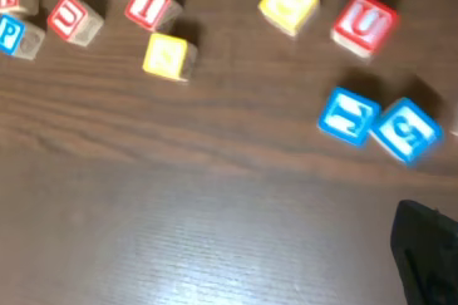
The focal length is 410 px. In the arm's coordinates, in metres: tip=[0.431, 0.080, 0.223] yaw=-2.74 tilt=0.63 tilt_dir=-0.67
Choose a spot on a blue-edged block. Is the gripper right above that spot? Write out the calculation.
Blue-edged block: pixel (405, 131)
Spot straight below the gripper: (273, 178)
Offset right in the picture ≈ 0.086 m
Offset up in the picture ≈ 0.034 m
Picture right, in the arm's axes = (cos(yaw), sin(yaw)) = (cos(-2.74), sin(-2.74)) = (-0.920, -0.391)
Picture up, in the arm's axes = (-sin(yaw), cos(yaw)) = (0.391, -0.920)
Move = offset right × picture right + offset up × picture up = 0.086 × (-0.920, -0.391) + 0.034 × (0.391, -0.920) = (-0.066, -0.065) m
Target = tip + move = (0.431, 0.080) + (-0.066, -0.065) = (0.365, 0.015) m
Length of the move = √((-0.066)² + (-0.065)²) = 0.093 m
Lined up (within 0.02 m)? 0.093 ≥ 0.02, so no
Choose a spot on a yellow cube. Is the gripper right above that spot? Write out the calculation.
Yellow cube: pixel (289, 5)
Spot straight below the gripper: (273, 178)
Offset right in the picture ≈ 0.018 m
Offset up in the picture ≈ 0.122 m
Picture right, in the arm's axes = (cos(yaw), sin(yaw)) = (cos(-2.74), sin(-2.74)) = (-0.920, -0.391)
Picture up, in the arm's axes = (-sin(yaw), cos(yaw)) = (0.391, -0.920)
Move = offset right × picture right + offset up × picture up = 0.018 × (-0.920, -0.391) + 0.122 × (0.391, -0.920) = (0.031, -0.119) m
Target = tip + move = (0.431, 0.080) + (0.031, -0.119) = (0.462, -0.039) m
Length of the move = √(0.031² + (-0.119)²) = 0.123 m
Lined up (within 0.02 m)? 0.123 ≥ 0.02, so no
